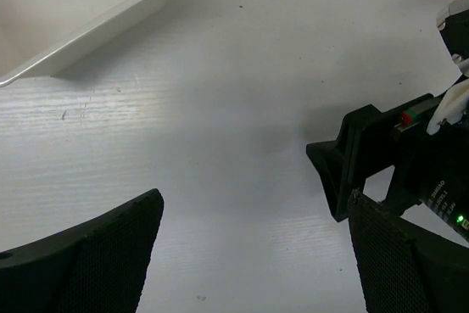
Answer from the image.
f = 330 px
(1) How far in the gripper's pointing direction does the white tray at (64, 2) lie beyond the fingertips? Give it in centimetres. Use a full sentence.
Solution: Along the tool axis, the white tray at (64, 2) sits beyond the tool tip by 18.1 centimetres.
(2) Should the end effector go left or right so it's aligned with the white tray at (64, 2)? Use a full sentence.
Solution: The white tray at (64, 2) lies to the gripper's left.
